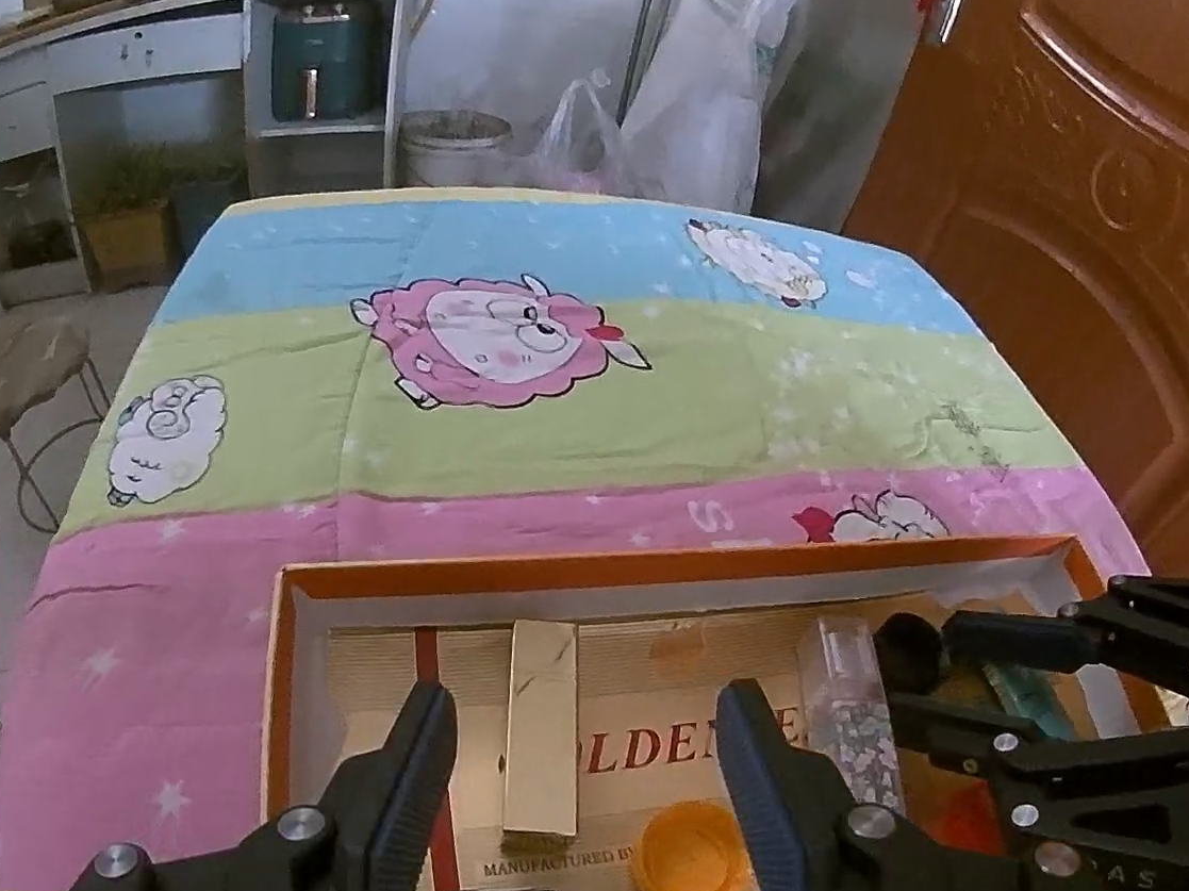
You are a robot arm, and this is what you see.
depth of the gold box @ <542, 731>	6 inches
